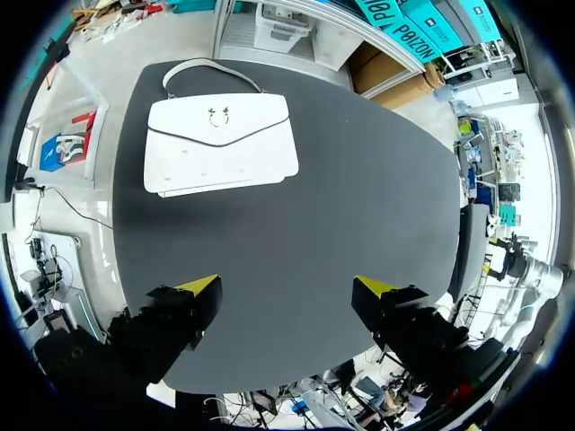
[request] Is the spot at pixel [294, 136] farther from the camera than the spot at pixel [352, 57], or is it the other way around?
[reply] the spot at pixel [352, 57]
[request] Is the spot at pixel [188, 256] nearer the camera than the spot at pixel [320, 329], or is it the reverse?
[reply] the spot at pixel [188, 256]
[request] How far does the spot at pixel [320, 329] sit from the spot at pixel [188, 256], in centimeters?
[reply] 29.7 cm
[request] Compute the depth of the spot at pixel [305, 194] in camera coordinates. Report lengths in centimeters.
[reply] 31.6 cm
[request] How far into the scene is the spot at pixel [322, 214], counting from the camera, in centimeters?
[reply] 33.0 cm
